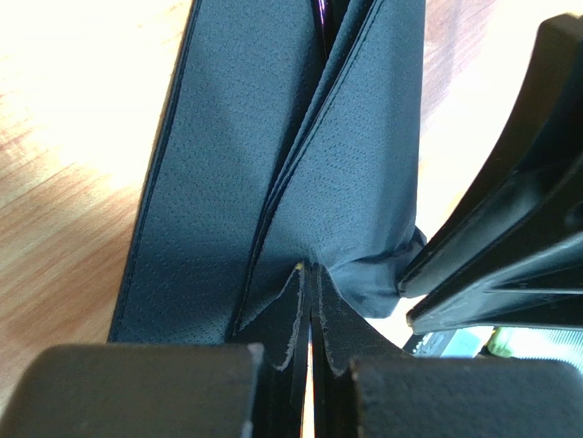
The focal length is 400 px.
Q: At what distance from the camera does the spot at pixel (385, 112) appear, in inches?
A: 5.4 inches.
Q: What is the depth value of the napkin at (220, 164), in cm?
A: 10.2 centimetres.
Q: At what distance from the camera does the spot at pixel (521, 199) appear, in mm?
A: 143 millimetres.
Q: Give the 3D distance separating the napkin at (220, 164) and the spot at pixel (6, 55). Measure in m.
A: 0.049 metres.
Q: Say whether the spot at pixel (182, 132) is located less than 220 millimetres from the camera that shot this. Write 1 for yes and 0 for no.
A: 1
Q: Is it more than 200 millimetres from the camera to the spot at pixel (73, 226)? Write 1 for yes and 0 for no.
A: 0
